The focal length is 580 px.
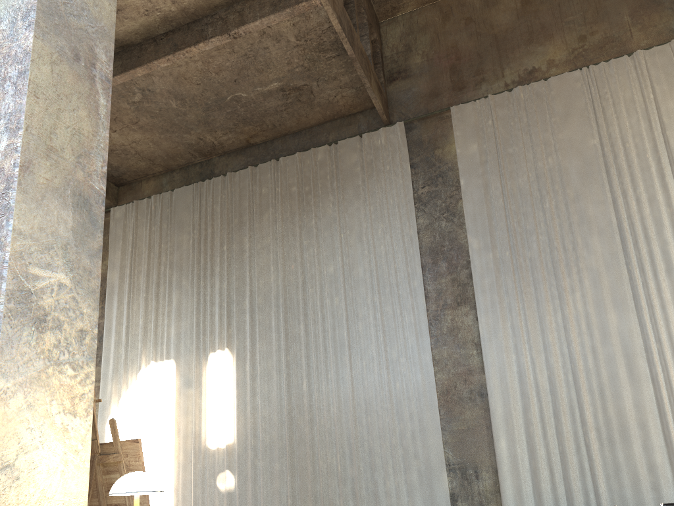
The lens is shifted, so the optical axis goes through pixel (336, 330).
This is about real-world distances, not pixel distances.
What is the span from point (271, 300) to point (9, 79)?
9091mm

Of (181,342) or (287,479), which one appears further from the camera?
(181,342)

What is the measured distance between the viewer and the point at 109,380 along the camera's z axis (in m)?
13.2

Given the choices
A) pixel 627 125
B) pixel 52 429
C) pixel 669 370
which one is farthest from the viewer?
pixel 627 125

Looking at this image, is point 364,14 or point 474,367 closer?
point 474,367

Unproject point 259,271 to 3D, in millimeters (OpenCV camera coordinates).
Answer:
(-1663, -1279, 12441)

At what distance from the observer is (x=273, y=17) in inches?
374

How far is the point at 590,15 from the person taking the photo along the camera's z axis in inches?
445

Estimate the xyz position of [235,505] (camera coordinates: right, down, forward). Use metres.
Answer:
(-2.00, 3.43, 11.38)

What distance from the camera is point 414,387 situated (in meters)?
10.6

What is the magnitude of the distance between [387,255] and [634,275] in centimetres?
438

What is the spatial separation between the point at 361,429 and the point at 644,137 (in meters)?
7.22

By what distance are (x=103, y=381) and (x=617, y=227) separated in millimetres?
11133

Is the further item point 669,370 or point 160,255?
point 160,255

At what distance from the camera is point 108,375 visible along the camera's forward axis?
524 inches

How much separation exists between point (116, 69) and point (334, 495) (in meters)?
8.75

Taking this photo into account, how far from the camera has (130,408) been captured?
12829 mm

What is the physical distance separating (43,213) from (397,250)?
348 inches

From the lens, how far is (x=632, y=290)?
9.66 meters

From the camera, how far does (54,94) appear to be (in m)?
3.26

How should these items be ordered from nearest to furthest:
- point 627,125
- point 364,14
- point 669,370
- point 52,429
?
1. point 52,429
2. point 669,370
3. point 627,125
4. point 364,14

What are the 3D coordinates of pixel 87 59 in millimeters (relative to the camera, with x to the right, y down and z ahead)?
(-1539, -1672, 3564)

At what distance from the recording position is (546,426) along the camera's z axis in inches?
375
